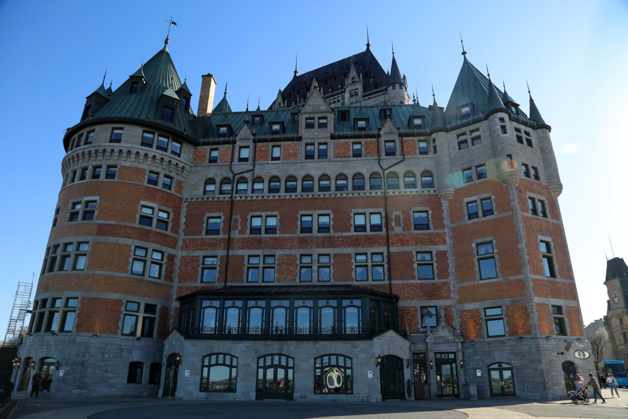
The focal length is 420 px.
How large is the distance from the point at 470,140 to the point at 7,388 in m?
36.1

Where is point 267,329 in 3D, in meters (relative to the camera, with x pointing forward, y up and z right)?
(29.81, -8.43, -3.28)

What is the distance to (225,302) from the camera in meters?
30.9

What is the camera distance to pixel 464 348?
31281mm

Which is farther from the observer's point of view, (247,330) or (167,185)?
(167,185)

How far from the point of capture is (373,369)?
91.5ft

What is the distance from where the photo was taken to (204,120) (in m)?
43.4

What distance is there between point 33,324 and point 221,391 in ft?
52.2

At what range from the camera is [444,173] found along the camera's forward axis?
3612 cm

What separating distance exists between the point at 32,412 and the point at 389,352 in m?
20.6

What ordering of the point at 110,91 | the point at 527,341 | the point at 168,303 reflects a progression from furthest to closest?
the point at 110,91 → the point at 168,303 → the point at 527,341

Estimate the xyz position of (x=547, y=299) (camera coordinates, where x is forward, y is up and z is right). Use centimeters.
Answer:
(3044, -648, 1682)

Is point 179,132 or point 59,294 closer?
point 59,294

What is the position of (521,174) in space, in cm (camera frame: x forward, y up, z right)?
(3372, 280, 1651)

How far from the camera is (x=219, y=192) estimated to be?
38438 mm

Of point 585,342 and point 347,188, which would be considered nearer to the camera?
point 585,342

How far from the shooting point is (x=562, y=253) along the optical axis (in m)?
32.9

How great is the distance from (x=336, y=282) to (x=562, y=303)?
16644mm

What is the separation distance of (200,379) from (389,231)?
18254 mm

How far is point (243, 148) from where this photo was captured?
3994 centimetres

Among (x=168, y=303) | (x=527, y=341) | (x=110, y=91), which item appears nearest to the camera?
(x=527, y=341)

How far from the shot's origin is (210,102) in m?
44.9

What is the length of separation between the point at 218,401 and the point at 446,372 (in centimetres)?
1622
